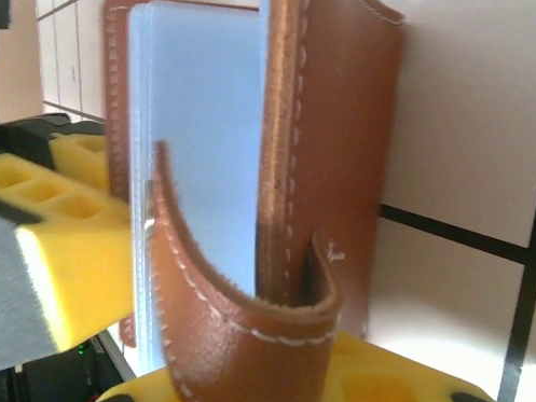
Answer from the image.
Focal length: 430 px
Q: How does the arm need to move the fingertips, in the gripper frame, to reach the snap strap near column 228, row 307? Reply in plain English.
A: To bring the fingertips to the snap strap near column 228, row 307, the gripper must move 1 centimetre to the left, 4 centimetres up and 3 centimetres back.
